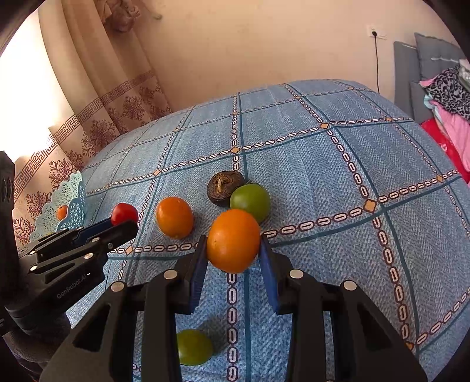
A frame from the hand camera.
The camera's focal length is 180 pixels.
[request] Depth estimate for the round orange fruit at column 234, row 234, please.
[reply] 108 millimetres, roughly.
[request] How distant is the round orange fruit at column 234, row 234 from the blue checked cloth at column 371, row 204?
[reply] It's about 124 millimetres.
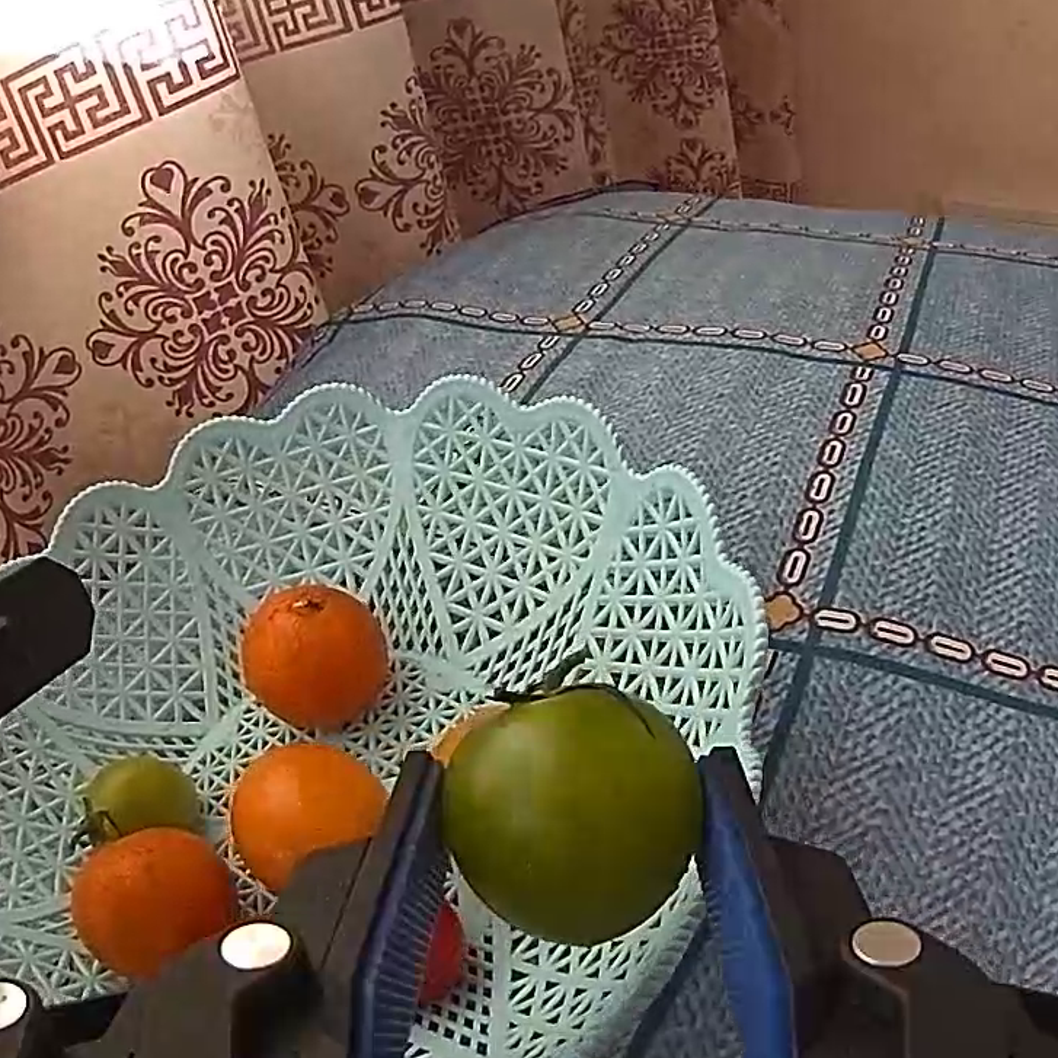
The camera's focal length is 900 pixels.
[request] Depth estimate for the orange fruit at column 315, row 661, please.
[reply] 219 millimetres, roughly.
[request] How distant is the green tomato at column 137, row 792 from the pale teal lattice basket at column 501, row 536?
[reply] It's about 121 millimetres.
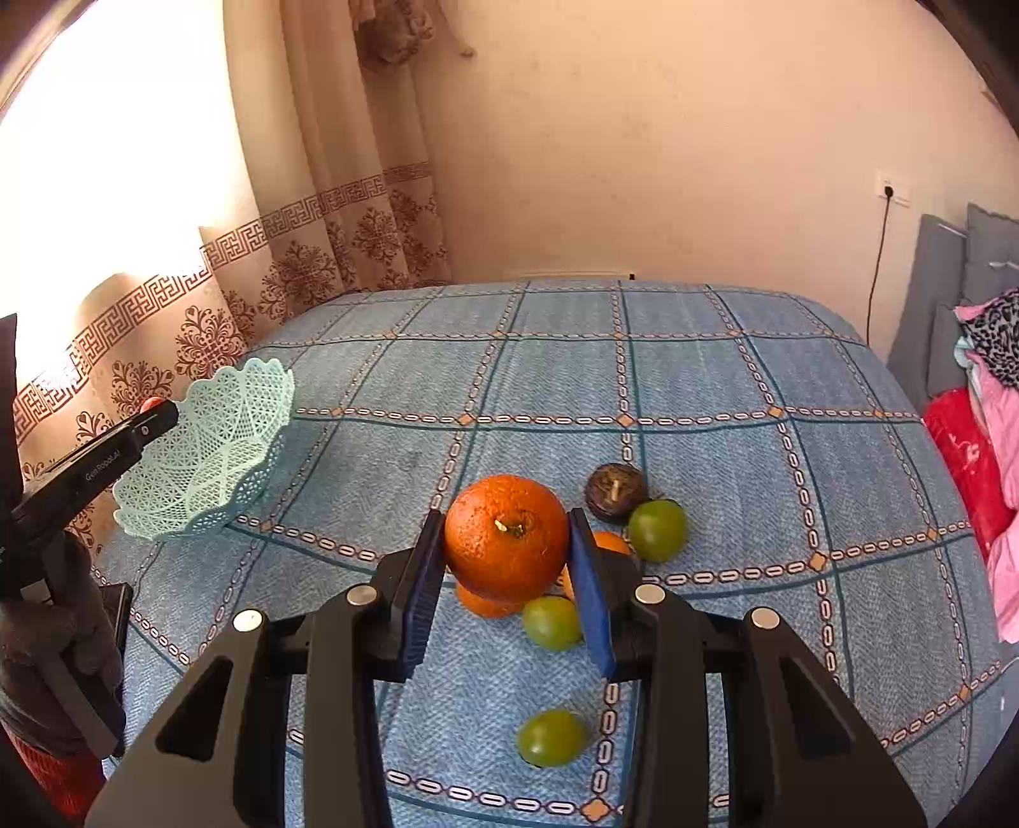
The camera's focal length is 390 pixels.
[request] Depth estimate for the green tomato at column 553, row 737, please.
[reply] 125 millimetres, roughly.
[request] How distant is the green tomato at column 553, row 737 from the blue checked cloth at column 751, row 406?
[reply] It's about 276 millimetres.
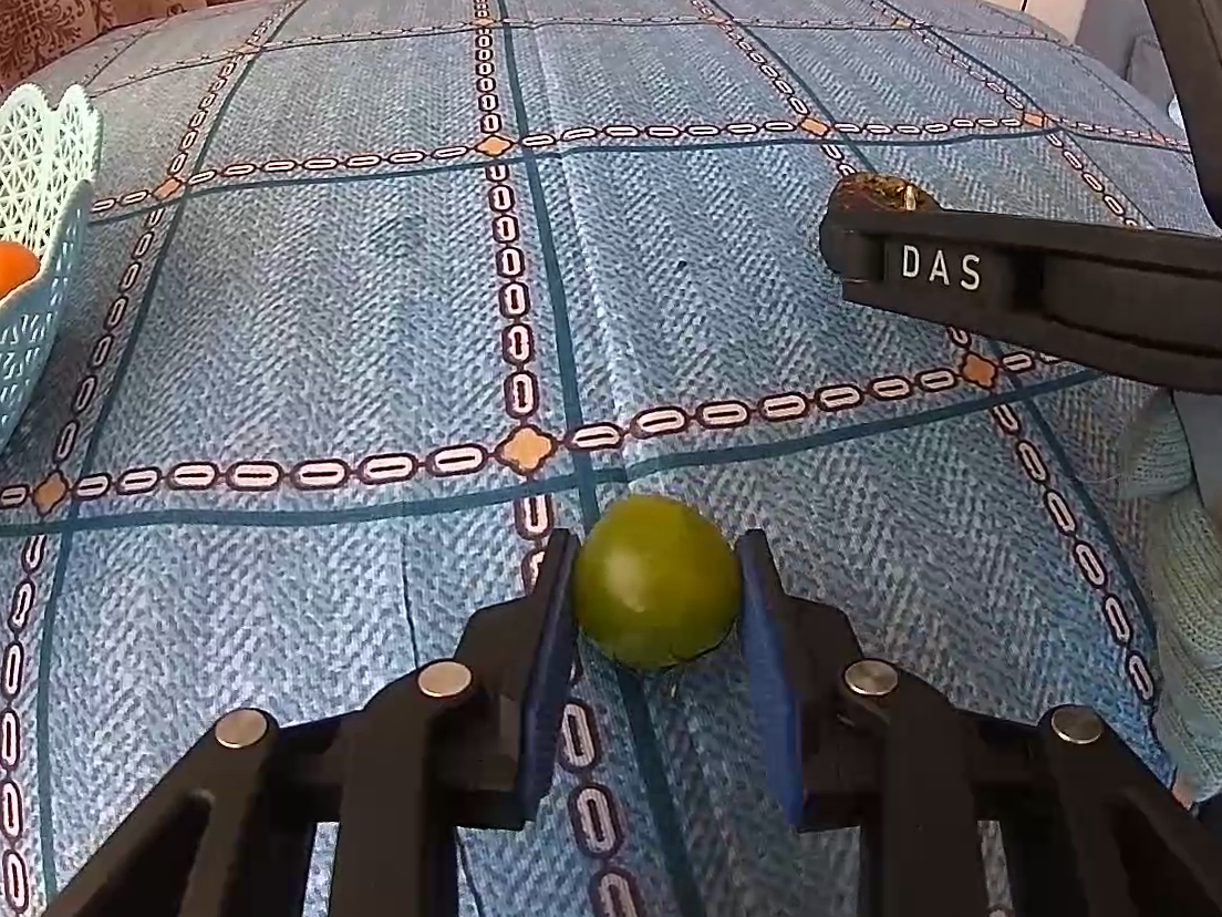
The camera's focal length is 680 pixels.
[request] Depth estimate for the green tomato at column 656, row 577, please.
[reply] 104 millimetres, roughly.
